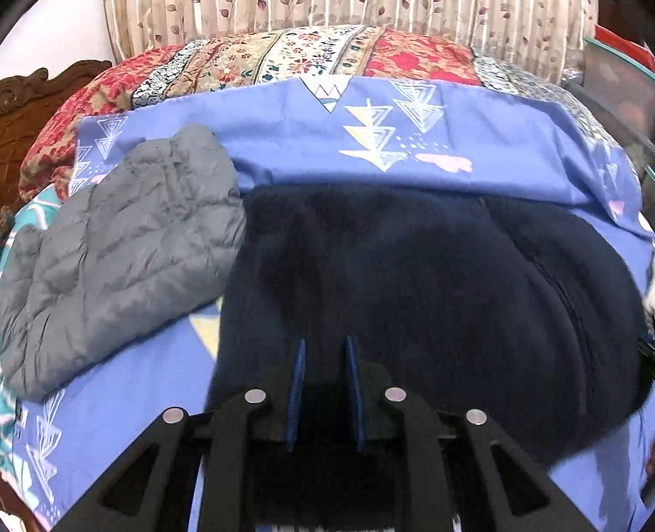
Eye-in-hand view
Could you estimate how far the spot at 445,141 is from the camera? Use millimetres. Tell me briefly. Around 346 mm.
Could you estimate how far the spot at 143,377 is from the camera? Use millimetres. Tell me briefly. Around 217 mm.
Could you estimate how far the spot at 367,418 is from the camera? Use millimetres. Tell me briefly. Around 69 mm.
